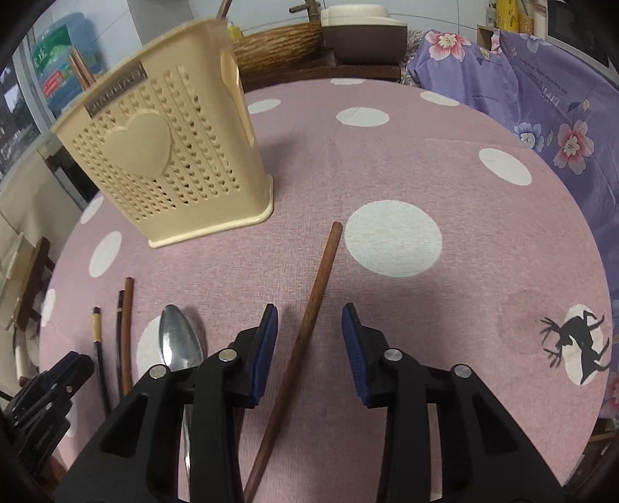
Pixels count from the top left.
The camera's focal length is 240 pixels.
Q: Find the depth of the metal spoon seen at (180, 341).
A: Around 4.8 inches.
Q: Is the cream utensil basket seen at (170, 155) nearer to the camera than point (298, 60), or the other way round?
A: The cream utensil basket seen at (170, 155).
Q: distance camera point (350, 342)
A: Around 3.8 inches.
Q: Please report the distance between the lens and the single brown chopstick seen at (310, 321).
A: Around 5.3 inches.
Q: farther from camera: point (286, 99) or point (169, 360)?
A: Point (286, 99).
Q: Need depth of point (484, 172) from the camera.
A: Around 7.2 inches.
